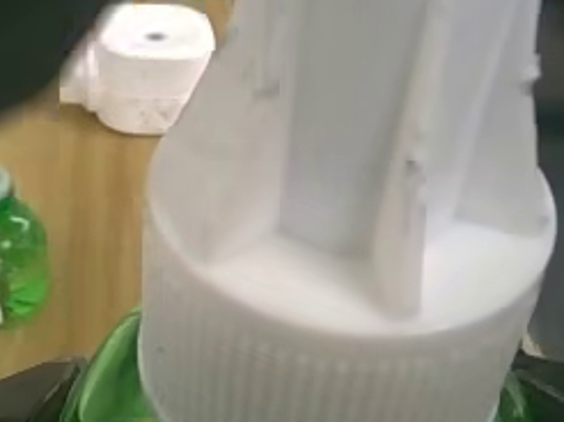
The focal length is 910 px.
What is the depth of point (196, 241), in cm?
5.9
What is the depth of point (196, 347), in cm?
6.0
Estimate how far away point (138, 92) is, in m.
0.414
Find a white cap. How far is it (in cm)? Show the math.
Pixel: (351, 205)
Edges: (168, 135), (535, 152)
Size in the image = √((535 − 168)² + (152 − 135)²) = 367 px
True size ≈ 2.4 cm
Distance from the camera = focal length × true size ÷ size in the image = 910 × 2.4 ÷ 367 = 6.0 cm
